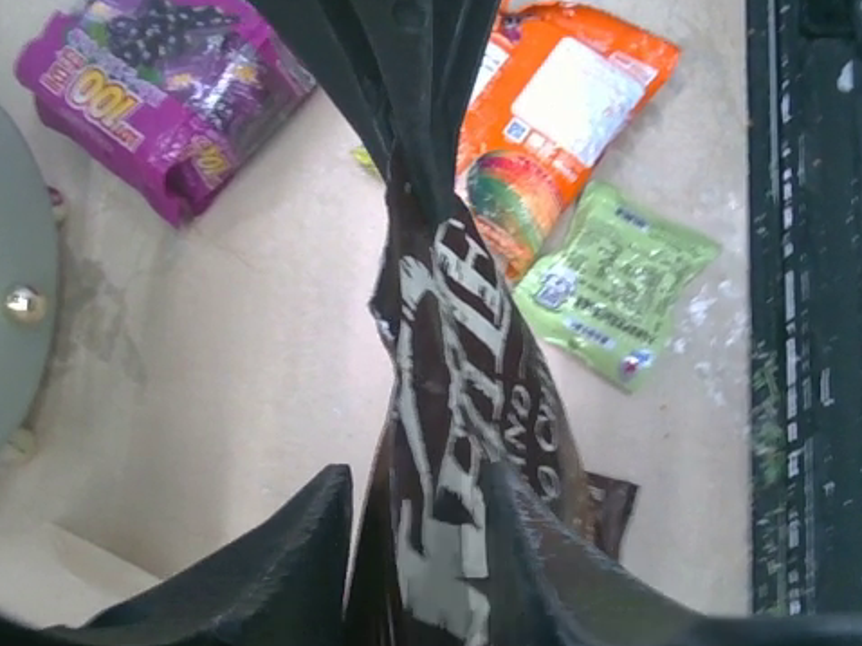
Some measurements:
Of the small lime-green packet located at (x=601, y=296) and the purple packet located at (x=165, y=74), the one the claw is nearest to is the small lime-green packet.
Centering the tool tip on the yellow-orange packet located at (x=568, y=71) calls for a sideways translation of 8 centimeters to the right.
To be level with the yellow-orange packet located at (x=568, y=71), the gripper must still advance 32 centimeters.
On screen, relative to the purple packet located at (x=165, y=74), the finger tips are lower.
